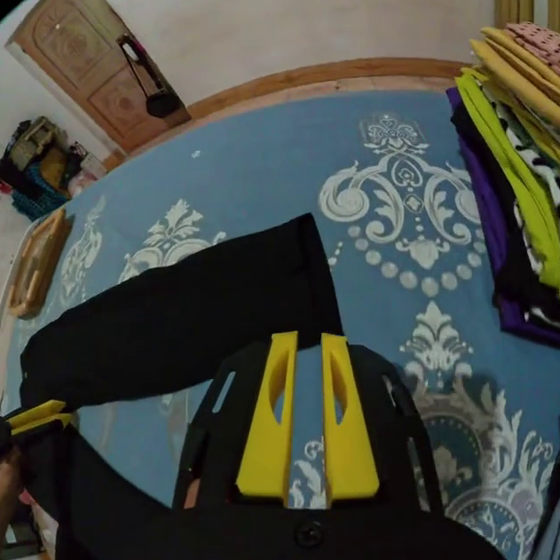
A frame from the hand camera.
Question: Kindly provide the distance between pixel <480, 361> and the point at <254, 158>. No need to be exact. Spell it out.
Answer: Fifty-one centimetres.

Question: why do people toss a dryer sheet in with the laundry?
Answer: It cuts down on static cling and helps clothes feel softer.

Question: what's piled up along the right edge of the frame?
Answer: It's a stack of folded clothes or fabric in several colors.

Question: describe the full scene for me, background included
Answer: A wrist or handheld camera looks past black and yellow gripper jaws at a black garment spread on a blue surface with a pale ornate pattern, and another yellow-tipped gripper is at the left edge. Folded clothes are stacked on the right, and a wood-framed object sits on the left. Behind are a brown wooden door with a dark item hanging on it, a pale wall and a heap of fabric or clothes.

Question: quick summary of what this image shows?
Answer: A gripper with yellow jaws is over a blue patterned surface where a black garment is laid out, with more clothes around it.

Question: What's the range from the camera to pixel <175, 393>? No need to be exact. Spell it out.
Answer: Thirty-two centimetres.

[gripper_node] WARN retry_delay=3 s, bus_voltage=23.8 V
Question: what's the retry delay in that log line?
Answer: The retry delay is 3 s.

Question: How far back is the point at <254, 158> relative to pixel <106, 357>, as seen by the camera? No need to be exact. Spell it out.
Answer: Ten centimetres.

